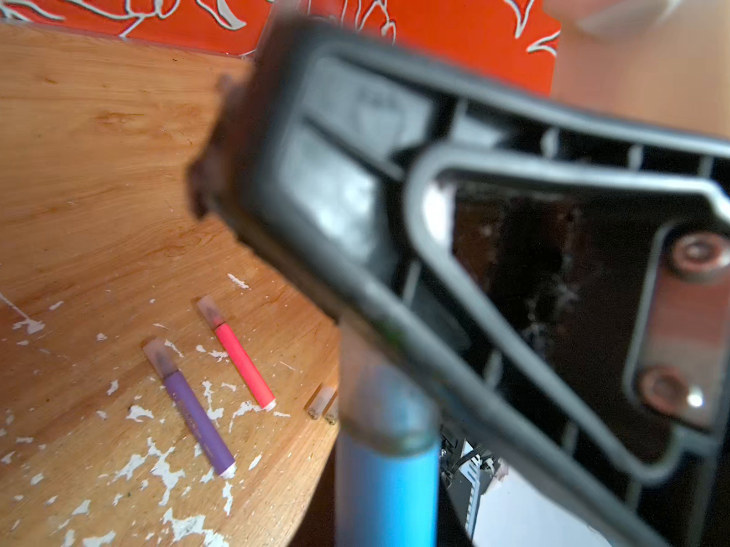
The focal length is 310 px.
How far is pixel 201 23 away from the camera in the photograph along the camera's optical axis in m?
0.583

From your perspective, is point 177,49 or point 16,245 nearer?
point 16,245

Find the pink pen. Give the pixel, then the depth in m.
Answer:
(242, 363), 0.332 m

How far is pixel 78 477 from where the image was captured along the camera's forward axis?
0.234 metres

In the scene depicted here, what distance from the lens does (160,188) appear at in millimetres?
391

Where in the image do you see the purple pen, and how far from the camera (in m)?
(194, 415), 0.283 m

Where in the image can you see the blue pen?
[385, 493]

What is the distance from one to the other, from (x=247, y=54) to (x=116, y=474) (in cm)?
77.7

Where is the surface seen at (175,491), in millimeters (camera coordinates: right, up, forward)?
(-153, -165, 260)

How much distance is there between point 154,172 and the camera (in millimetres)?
397

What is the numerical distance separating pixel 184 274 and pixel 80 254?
8.9 centimetres

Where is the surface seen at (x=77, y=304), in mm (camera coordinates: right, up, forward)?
(-257, -26, 285)

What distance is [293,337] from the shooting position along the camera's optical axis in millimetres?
395

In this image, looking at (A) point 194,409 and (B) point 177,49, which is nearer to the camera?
(A) point 194,409

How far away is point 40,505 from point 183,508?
8.8cm

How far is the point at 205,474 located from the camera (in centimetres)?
27.7

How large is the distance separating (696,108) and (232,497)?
361 mm

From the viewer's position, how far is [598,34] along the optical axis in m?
0.077

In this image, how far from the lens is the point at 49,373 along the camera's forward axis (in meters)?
0.252

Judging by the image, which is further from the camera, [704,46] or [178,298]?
[178,298]
